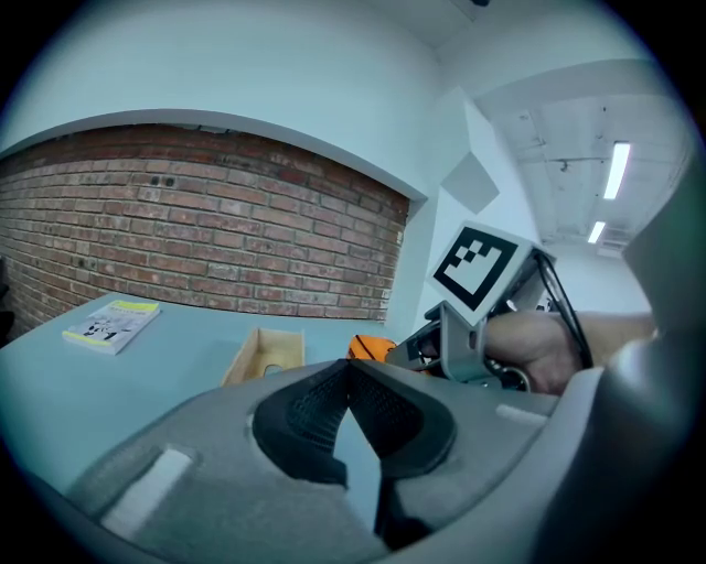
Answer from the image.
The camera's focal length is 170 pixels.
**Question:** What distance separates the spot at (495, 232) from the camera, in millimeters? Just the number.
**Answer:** 91

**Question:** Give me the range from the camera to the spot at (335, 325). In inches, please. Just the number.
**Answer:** 27.0

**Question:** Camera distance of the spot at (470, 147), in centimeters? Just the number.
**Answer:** 52.0

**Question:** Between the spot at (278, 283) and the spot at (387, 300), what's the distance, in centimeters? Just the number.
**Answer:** 56.4

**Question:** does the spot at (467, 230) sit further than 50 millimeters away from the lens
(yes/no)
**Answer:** Yes

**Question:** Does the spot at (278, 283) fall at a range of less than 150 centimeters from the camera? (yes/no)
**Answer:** Yes

